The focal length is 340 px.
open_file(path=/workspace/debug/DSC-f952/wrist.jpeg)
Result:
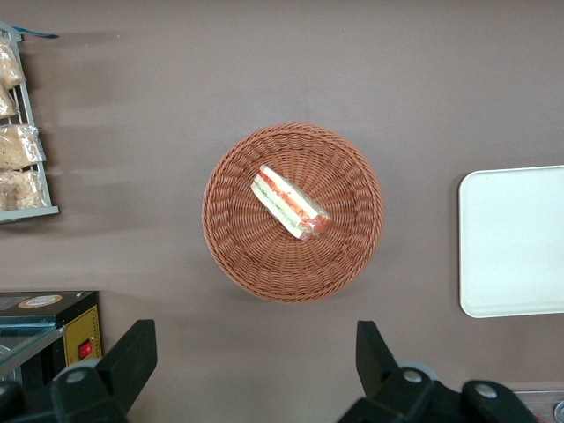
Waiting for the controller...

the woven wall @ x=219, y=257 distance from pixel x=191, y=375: 25.7 centimetres
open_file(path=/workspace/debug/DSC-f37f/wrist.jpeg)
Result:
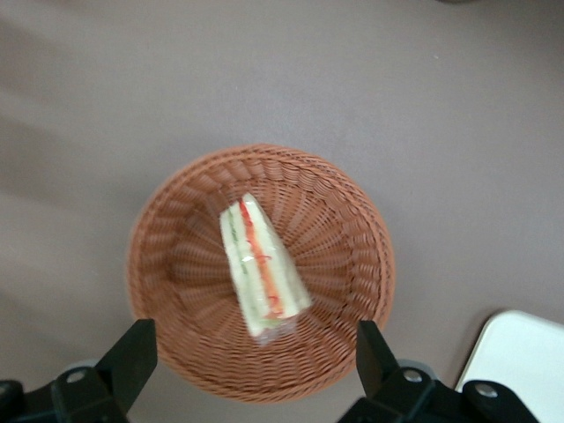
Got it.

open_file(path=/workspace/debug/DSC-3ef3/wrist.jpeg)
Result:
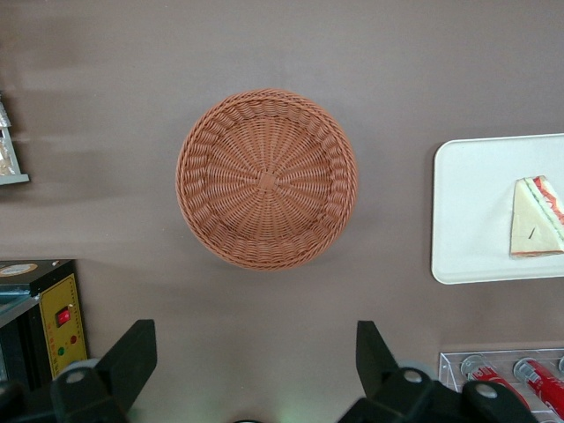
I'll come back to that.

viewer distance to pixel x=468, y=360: 67.3 centimetres
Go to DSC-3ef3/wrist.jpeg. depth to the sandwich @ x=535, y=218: 57.5 centimetres
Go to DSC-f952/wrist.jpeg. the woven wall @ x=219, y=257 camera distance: 56.4 centimetres
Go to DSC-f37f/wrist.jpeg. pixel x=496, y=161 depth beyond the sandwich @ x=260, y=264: 8.7 centimetres
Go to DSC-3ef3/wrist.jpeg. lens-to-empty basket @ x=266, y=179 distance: 59.2 centimetres
